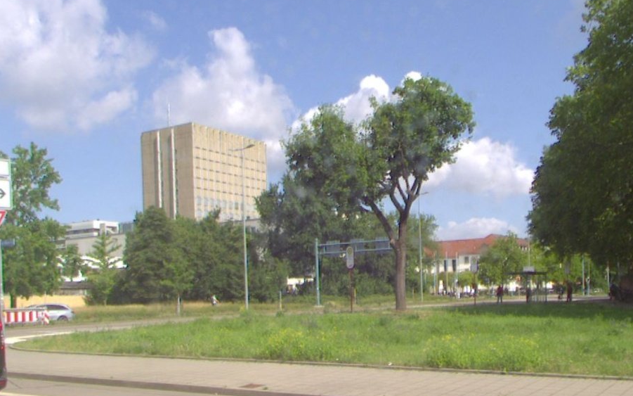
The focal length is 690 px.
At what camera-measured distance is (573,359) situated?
12775mm

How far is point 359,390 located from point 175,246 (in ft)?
227

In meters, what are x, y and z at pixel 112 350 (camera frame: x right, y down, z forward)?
(-5.35, 3.85, 18.08)

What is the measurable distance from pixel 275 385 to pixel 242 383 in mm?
705

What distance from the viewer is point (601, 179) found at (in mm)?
39903

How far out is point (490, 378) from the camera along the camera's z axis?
37.4 ft

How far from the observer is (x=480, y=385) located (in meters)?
10.6

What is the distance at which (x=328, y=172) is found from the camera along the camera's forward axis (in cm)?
3233

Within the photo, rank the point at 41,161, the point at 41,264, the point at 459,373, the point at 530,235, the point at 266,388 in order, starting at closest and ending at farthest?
the point at 266,388 → the point at 459,373 → the point at 41,264 → the point at 41,161 → the point at 530,235

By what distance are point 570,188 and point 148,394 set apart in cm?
3807

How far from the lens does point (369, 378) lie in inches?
468

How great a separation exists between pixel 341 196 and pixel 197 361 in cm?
1651

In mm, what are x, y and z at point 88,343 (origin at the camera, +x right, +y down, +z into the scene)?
(-6557, 4050, 19992)

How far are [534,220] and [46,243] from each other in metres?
41.4

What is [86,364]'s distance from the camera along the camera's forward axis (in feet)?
51.5

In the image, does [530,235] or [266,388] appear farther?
[530,235]

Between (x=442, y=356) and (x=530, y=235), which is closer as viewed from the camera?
(x=442, y=356)

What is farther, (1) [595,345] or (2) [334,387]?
(1) [595,345]

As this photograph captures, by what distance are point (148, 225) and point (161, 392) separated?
224 feet

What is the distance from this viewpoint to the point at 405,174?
102 feet

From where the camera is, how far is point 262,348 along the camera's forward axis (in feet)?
49.2

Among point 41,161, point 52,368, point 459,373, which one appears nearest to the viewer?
point 459,373

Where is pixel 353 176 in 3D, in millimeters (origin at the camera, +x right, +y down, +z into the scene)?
(1664, -870, 30979)
